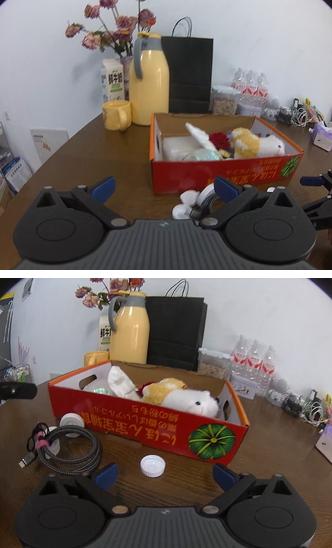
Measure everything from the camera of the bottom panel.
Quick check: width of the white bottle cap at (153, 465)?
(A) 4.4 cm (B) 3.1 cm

(B) 3.1 cm

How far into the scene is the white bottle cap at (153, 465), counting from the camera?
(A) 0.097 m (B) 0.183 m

(B) 0.183 m

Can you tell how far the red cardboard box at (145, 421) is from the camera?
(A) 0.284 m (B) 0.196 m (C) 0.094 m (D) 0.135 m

(B) 0.196 m

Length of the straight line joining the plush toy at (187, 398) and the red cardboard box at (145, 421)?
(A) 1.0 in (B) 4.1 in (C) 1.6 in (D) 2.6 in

(D) 2.6 in

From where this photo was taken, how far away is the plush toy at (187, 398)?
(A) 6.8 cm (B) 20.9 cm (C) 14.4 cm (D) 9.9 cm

(B) 20.9 cm

